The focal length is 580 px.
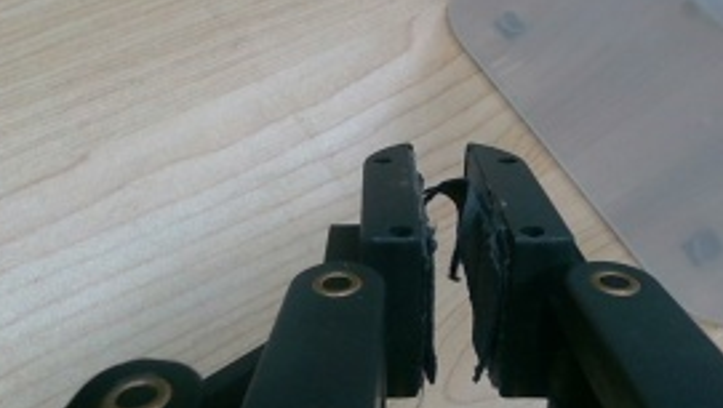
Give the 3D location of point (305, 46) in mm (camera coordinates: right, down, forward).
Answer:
(-21, -61, 226)

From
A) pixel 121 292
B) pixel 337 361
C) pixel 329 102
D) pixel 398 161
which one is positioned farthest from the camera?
pixel 329 102

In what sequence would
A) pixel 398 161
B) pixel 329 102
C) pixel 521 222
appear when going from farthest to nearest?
pixel 329 102
pixel 398 161
pixel 521 222

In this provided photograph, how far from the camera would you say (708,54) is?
0.473 feet

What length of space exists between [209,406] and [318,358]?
13 millimetres

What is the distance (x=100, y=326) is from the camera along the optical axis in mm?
175

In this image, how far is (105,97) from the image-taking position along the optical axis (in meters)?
0.207

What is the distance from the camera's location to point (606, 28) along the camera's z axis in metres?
0.169

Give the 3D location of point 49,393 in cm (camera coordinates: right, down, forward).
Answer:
(-8.7, 5.3, 16.6)

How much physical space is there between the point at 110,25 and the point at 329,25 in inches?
3.19

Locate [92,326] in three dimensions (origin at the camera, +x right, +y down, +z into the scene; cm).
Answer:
(-7.9, 3.6, 17.5)

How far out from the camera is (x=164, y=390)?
0.063 m

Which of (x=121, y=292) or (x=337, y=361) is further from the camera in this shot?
(x=121, y=292)

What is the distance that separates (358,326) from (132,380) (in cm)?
2.5

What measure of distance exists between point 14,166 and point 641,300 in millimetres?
192

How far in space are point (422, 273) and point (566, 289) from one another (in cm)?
2.1

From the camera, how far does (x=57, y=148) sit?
19.7 cm

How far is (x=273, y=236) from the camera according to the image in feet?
0.633

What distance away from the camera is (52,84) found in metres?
0.206

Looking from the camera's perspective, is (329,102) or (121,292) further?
(329,102)

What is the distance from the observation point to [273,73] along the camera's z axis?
21.9 centimetres

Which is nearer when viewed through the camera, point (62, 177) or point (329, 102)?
point (62, 177)

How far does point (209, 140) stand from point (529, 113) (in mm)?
118
